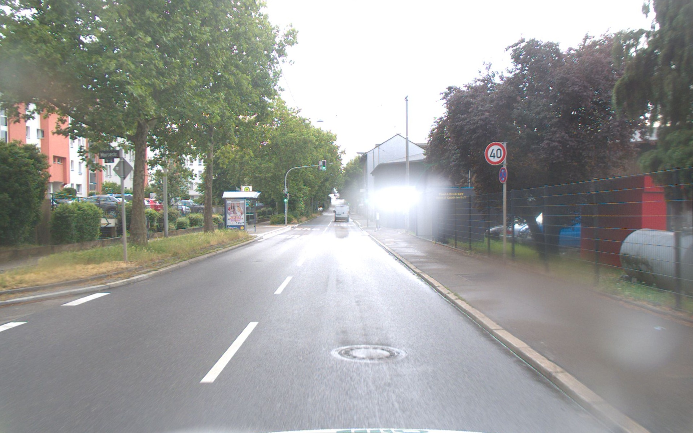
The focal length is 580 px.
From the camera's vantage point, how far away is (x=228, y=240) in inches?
1045

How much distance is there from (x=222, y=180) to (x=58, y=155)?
18.2 metres

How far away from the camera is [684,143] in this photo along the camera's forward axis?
27.9ft

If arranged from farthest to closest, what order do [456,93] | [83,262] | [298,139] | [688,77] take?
[298,139] > [456,93] > [83,262] > [688,77]

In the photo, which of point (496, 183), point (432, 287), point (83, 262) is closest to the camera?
point (432, 287)

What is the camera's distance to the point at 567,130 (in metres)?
15.9

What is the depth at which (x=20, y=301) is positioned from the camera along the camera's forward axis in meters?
9.75

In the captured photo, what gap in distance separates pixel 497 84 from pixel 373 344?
517 inches

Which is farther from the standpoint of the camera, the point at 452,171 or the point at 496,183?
the point at 452,171

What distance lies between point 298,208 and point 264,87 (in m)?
42.2

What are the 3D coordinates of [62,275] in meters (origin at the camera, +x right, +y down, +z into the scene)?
(-5.92, 1.21, 11.90)

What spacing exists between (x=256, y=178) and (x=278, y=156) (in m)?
5.52

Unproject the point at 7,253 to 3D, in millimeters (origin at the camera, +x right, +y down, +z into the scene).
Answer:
(-11882, 1321, 20067)

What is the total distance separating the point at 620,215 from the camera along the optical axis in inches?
696

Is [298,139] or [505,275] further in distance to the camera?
[298,139]

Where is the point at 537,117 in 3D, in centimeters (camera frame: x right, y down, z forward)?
(515, -254, 1614)

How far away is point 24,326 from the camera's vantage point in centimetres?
806

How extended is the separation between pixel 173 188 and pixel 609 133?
33653mm

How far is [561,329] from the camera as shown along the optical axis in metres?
7.22

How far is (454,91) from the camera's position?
57.3ft

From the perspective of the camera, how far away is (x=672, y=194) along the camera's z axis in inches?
363

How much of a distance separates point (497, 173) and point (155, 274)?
10563mm

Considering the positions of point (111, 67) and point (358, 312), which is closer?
point (358, 312)
